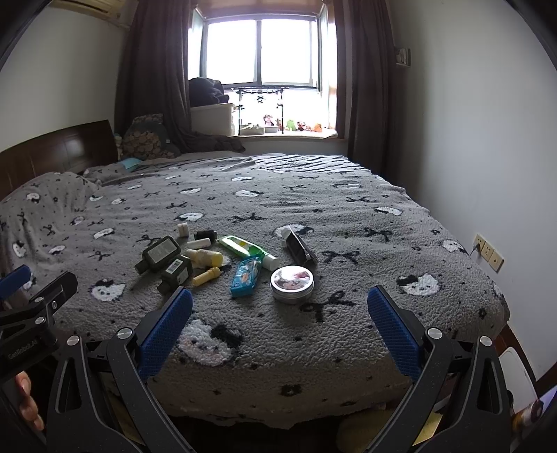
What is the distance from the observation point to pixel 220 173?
1014 mm

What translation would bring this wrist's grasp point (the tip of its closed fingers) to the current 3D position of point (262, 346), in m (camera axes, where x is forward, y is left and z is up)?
(0.130, 0.022, -0.121)

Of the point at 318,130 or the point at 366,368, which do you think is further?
the point at 318,130

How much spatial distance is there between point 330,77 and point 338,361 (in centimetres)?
231.5

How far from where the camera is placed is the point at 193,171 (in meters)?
1.094

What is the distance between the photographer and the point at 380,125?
151.6cm

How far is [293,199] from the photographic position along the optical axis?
717 mm

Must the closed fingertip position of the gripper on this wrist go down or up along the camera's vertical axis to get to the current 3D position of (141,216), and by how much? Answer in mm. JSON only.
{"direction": "up", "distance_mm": 81}

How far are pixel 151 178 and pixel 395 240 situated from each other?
1185 millimetres

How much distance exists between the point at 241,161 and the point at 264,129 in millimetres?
883

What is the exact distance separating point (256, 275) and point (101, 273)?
36.8 centimetres

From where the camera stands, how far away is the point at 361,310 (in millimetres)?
299

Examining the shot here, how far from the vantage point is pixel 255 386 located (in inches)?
8.97

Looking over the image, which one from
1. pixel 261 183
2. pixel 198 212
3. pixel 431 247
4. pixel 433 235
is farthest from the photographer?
pixel 261 183

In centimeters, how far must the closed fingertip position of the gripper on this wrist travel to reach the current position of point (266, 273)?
27.3

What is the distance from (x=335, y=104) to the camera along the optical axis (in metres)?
1.683

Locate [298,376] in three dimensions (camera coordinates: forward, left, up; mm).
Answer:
(233, -27, -193)

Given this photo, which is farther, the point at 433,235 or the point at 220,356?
the point at 433,235

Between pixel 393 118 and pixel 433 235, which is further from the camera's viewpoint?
pixel 393 118

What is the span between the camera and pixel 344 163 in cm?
121.9

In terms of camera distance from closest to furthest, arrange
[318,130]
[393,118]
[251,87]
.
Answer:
[393,118] < [251,87] < [318,130]

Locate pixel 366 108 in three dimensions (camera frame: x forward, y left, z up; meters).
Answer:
(1.490, -0.739, 1.007)

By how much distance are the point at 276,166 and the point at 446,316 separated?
3.554ft

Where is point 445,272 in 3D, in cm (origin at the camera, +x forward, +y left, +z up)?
(34.8, -35.8, -9.3)

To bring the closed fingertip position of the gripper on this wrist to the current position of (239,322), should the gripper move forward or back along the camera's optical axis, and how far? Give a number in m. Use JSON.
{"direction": "forward", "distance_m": 0.160}

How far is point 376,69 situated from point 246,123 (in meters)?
1.507

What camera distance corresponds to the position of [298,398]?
22.4 centimetres
